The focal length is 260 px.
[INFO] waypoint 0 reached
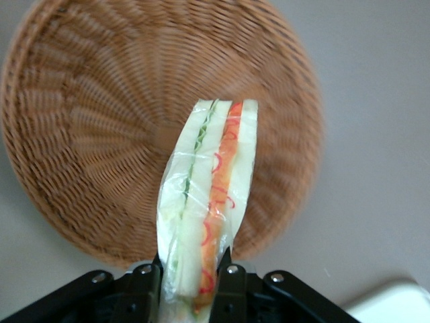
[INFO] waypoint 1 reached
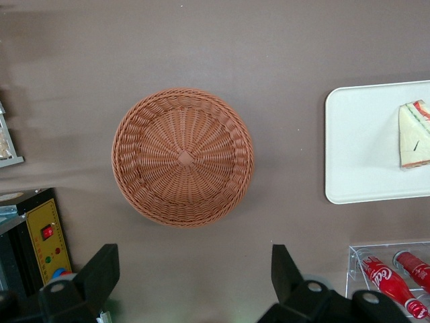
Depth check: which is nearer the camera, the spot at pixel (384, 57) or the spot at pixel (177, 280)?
spot at pixel (384, 57)
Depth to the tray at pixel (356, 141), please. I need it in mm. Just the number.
589
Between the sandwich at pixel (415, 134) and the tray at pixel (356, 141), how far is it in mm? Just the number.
110
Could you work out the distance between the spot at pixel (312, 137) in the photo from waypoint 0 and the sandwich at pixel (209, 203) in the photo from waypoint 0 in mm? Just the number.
136
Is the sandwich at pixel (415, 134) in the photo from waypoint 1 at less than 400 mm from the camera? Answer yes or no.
No.
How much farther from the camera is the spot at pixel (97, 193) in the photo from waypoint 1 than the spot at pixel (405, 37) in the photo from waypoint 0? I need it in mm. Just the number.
358
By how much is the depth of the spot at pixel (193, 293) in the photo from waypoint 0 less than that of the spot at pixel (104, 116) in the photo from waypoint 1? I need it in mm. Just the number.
449
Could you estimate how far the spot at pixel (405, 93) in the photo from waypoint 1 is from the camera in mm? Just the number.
569
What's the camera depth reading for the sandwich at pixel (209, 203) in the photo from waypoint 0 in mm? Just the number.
137
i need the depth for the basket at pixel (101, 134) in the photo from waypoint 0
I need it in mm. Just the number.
284
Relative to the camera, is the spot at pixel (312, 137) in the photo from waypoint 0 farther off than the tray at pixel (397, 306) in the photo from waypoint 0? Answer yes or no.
No.
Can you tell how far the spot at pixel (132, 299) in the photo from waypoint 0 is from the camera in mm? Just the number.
90
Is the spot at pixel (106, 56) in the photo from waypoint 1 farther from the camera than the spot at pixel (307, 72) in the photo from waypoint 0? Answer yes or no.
Yes.
